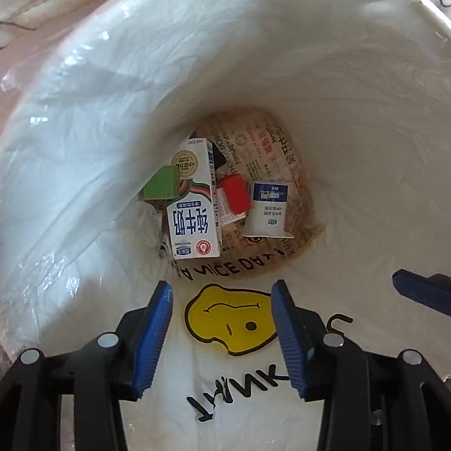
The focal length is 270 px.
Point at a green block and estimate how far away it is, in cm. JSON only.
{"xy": [163, 184], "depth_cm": 24.2}
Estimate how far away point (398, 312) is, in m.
0.173
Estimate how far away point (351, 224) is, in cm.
25.5
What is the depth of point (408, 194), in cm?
16.1
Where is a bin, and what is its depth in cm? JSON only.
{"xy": [444, 149], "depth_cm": 10.6}
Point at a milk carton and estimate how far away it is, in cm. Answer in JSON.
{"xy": [194, 211], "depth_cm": 26.6}
